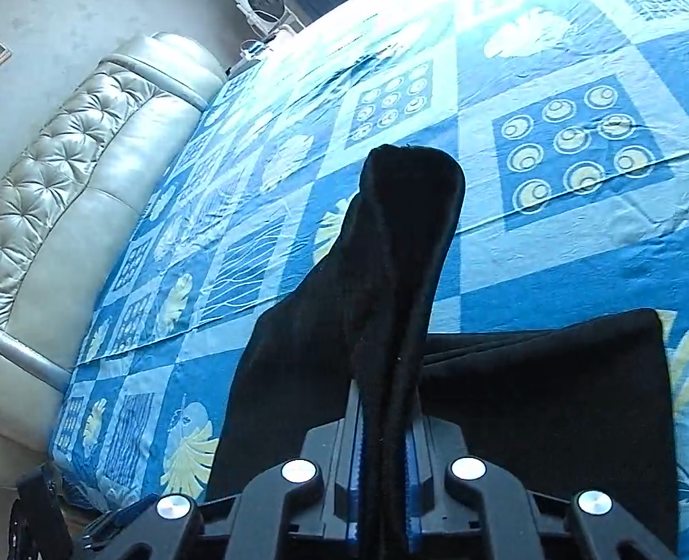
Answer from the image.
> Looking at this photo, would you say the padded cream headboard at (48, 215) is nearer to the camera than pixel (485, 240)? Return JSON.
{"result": false}
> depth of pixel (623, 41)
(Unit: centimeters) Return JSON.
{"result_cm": 30.5}
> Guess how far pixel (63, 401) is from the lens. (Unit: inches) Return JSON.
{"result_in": 36.8}
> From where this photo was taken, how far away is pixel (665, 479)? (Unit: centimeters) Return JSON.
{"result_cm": 12.4}
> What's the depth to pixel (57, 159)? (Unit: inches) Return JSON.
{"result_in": 45.5}
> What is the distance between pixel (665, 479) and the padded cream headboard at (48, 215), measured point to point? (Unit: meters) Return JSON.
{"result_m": 1.516}
